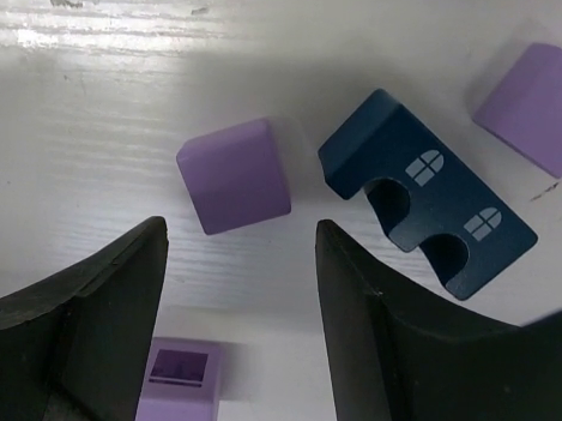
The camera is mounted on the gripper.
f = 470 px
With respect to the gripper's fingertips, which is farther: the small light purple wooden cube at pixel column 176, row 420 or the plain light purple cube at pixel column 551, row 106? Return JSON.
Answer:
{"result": "plain light purple cube"}
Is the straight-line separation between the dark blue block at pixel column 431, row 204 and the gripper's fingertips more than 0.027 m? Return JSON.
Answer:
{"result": true}
